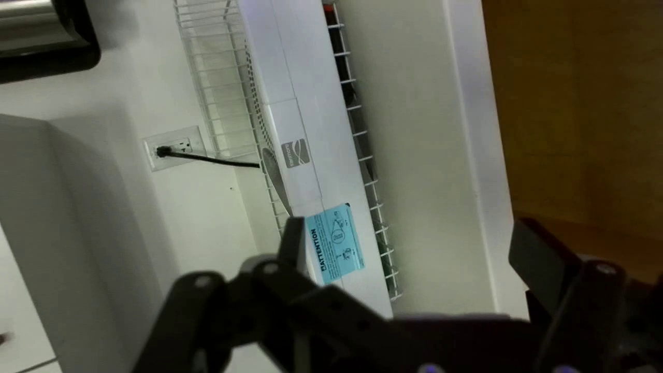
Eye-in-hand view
Can you tell whether the blue label is broader than 0.049 m? (Y/N)
Y
wondering how long the blue label is
Report lengths in m. A rough figure will do.
around 0.09 m
